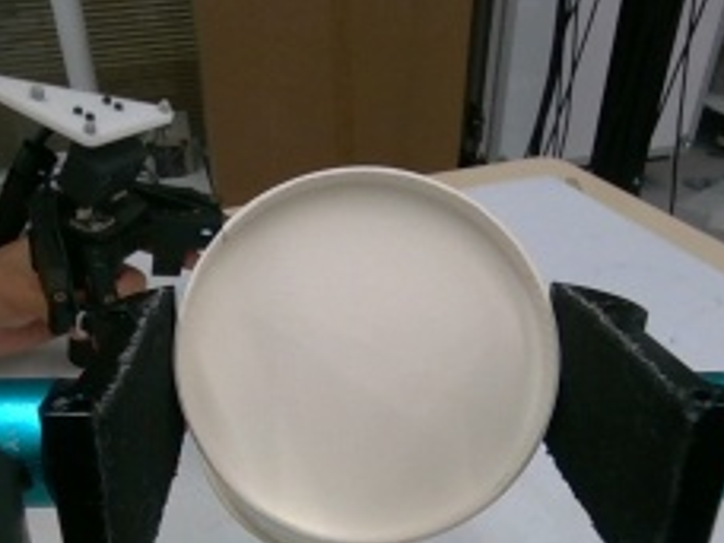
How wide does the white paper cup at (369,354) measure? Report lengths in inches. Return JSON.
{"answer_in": 2.2}
